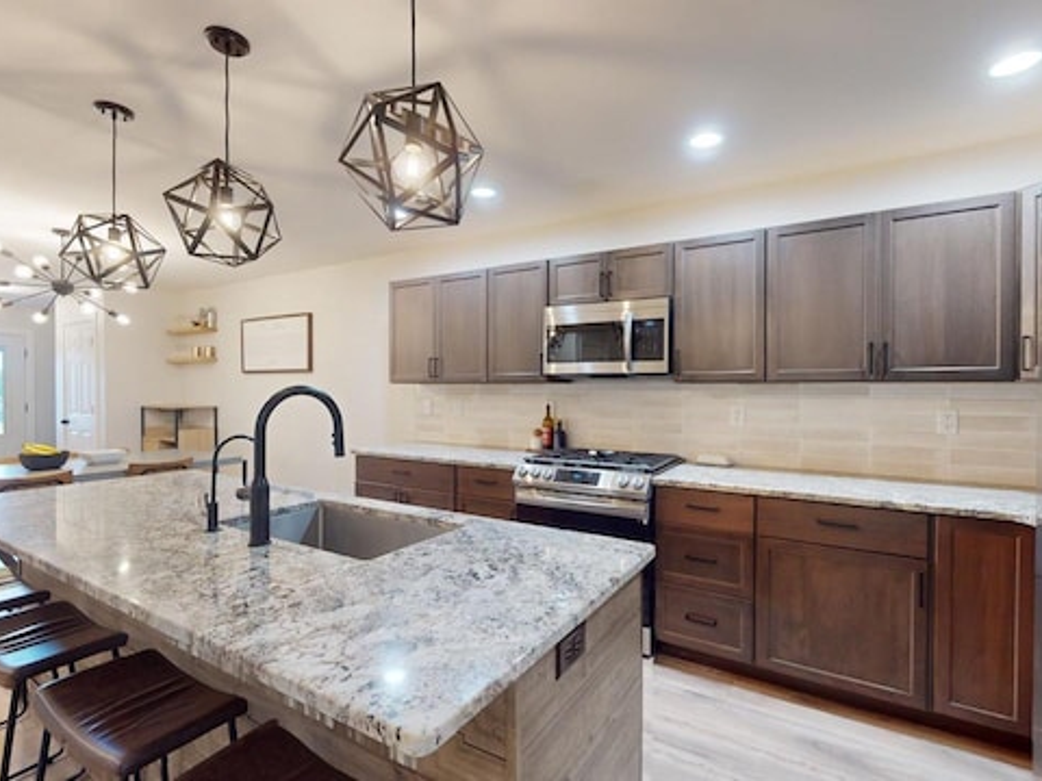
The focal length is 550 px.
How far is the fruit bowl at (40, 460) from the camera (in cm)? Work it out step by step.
Edges: (18, 459), (68, 458)
True span ~ 30.5 cm
Span in the image = sqrt((68 - 18)**2 + (459 - 458)**2) = 50 px
Distance = focal length * true span / span in the image = 550 * 30.5 / 50 = 335.5 cm
